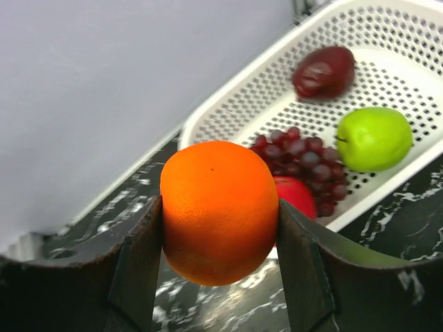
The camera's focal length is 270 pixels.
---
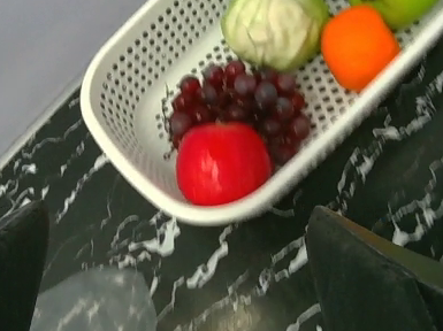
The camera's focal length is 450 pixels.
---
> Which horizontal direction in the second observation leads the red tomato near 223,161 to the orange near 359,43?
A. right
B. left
A.
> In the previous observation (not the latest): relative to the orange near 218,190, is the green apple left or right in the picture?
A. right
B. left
A.
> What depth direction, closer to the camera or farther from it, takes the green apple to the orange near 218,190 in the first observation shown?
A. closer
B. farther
A.
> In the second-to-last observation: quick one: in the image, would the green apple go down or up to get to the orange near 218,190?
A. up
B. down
B.
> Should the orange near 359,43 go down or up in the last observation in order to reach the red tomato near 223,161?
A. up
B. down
B.
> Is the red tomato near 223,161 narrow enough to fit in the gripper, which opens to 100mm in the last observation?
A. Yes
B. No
A.
